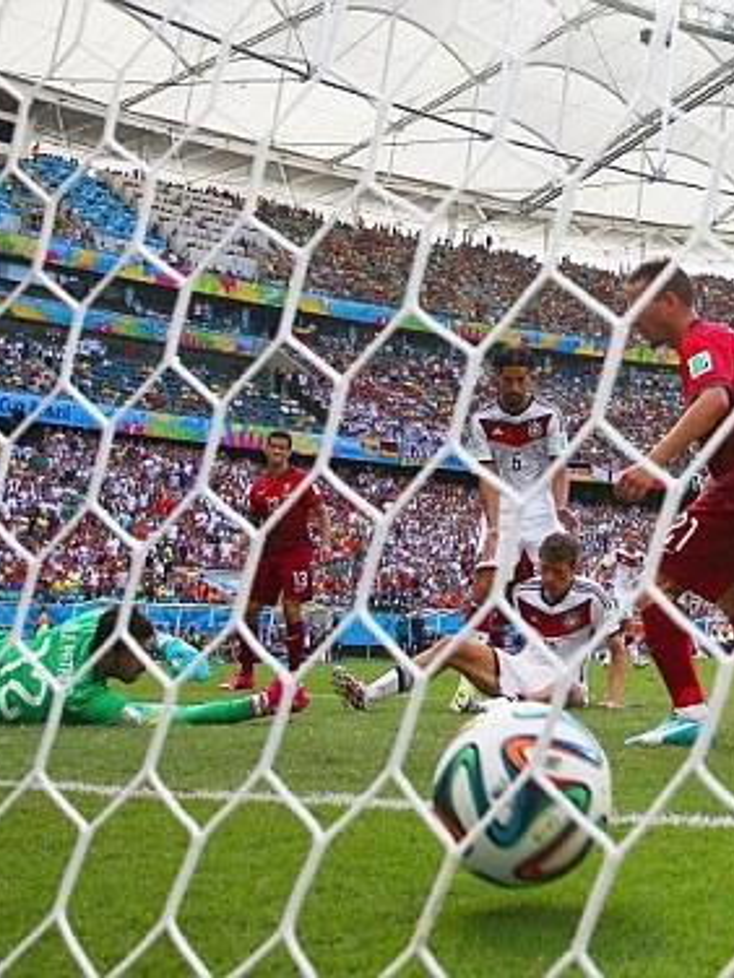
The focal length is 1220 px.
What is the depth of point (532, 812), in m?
1.989
